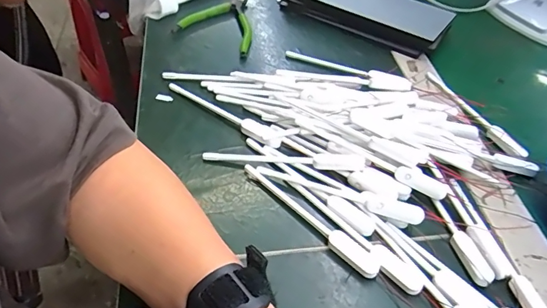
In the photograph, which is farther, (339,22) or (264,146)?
(339,22)

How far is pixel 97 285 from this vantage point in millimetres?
1082

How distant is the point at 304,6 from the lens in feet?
1.91

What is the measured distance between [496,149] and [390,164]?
0.12 meters

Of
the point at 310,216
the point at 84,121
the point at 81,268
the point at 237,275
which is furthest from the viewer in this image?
the point at 81,268

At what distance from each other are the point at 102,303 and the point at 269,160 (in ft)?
2.73

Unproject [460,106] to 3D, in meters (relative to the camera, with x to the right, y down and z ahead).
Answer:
(0.197, -0.050, 0.469)

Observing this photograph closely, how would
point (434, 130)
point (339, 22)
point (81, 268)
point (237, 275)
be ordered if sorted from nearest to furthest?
point (237, 275)
point (434, 130)
point (339, 22)
point (81, 268)

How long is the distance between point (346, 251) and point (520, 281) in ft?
0.42

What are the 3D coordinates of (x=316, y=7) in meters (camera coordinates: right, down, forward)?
(0.056, -0.189, 0.574)

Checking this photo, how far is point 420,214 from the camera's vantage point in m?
0.35

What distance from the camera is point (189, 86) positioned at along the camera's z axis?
0.48 metres

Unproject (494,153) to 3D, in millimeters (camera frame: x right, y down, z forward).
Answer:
(206, -1, 413)

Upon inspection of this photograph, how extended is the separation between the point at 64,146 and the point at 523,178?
388 mm

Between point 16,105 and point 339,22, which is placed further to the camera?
point 339,22

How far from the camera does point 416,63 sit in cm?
52.8

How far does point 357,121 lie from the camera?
413mm

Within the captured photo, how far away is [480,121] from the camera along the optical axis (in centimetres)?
45.5

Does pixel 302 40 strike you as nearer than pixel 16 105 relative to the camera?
No

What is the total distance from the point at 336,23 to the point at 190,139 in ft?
0.86

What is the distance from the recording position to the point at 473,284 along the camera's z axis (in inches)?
13.06

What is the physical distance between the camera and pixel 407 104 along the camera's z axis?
43.9 cm

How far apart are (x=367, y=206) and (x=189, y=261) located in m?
0.17
